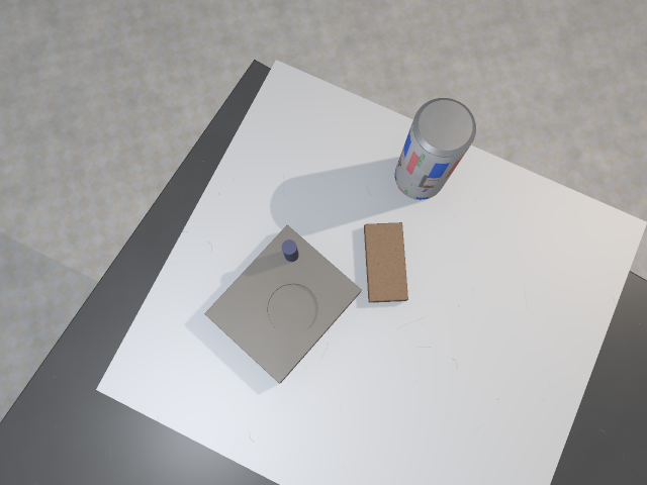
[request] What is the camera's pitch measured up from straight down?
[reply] 12°
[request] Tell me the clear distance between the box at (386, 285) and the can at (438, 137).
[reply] 1.2 inches
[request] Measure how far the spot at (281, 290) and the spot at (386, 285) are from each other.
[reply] 4.1 inches
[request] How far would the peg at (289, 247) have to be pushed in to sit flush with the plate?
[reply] 1.6 inches
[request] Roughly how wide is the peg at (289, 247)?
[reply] 0.6 inches
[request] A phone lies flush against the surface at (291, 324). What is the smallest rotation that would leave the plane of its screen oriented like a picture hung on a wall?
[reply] 90°
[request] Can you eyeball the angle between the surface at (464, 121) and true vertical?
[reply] 90°
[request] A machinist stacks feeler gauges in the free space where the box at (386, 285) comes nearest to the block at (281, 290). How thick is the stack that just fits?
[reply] 0.3 inches
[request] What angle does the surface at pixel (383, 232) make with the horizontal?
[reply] 0°
